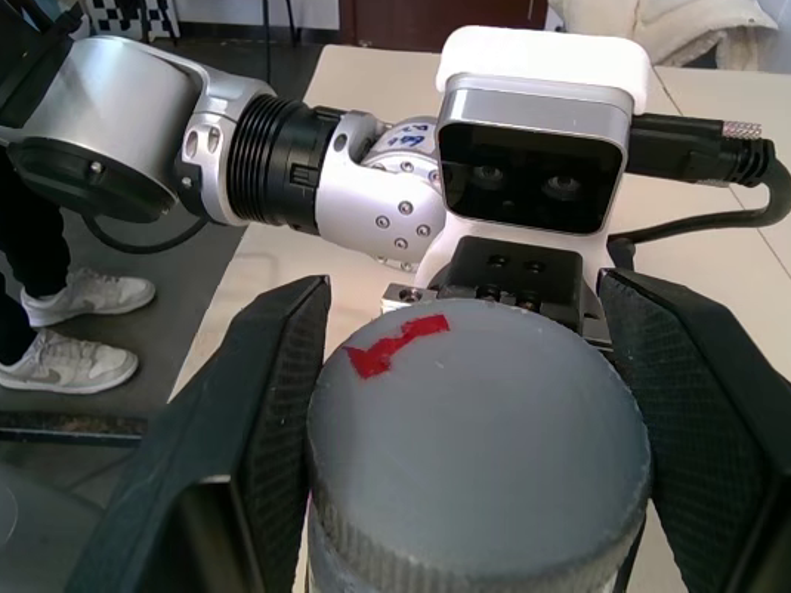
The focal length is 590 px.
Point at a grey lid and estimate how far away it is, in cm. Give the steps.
Pixel: (482, 466)
Endpoints: (311, 447), (646, 444)
Apparent span = √((646 − 311)² + (447 − 444)²) = 335 px
Real span ≈ 4.4 cm
Depth = focal length × real span / apparent span = 590 × 4.4 / 335 = 7.7 cm
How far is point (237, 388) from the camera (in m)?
0.065
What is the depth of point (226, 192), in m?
0.236
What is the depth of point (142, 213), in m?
0.239
